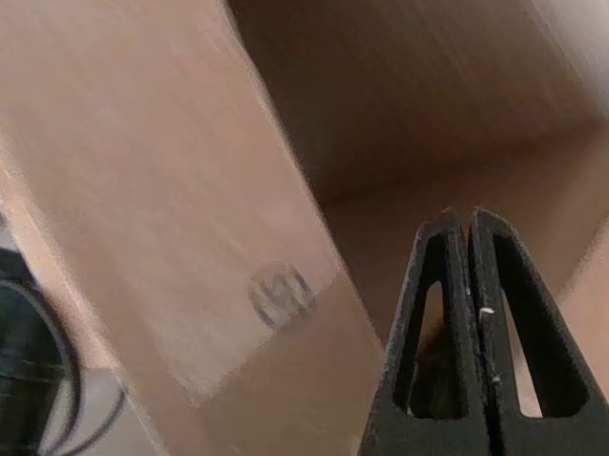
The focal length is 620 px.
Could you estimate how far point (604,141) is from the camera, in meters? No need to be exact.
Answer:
I'd estimate 0.18 m.
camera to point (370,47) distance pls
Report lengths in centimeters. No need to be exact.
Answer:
Roughly 24 cm.
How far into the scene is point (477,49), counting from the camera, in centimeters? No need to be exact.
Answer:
Point (477,49) sits about 20 cm away.
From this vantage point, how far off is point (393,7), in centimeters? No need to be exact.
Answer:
Roughly 21 cm.
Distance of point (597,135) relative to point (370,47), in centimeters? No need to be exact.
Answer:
About 9 cm apart.
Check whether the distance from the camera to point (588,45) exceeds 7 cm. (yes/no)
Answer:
Yes.
